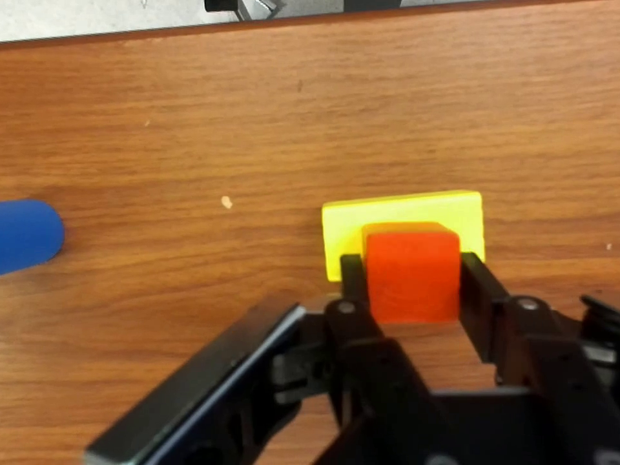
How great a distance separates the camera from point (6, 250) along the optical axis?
18.1 centimetres

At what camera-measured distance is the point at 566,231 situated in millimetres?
199

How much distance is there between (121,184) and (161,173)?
0.060 ft

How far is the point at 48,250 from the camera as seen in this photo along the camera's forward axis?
0.678ft

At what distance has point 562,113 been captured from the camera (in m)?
0.194

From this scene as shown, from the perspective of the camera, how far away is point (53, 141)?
210 millimetres

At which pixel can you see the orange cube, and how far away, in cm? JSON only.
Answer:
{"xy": [414, 277], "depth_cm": 15.5}

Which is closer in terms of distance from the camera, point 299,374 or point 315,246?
point 299,374

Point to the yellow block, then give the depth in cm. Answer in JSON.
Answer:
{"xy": [402, 207], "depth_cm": 17.5}

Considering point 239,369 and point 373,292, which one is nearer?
point 239,369

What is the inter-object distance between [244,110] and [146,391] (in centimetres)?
13.4

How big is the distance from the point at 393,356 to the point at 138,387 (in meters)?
0.164

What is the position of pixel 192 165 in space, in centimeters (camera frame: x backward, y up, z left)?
(-20.7, 2.9, 5.0)

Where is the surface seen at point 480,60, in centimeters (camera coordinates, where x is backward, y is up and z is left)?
(-19.3, 7.2, -7.1)

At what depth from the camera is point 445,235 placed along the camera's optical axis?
0.152m

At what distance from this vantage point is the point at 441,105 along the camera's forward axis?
0.197 metres

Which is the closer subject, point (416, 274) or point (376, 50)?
point (416, 274)

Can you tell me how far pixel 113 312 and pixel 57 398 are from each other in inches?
1.94

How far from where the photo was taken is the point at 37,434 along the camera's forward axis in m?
0.228
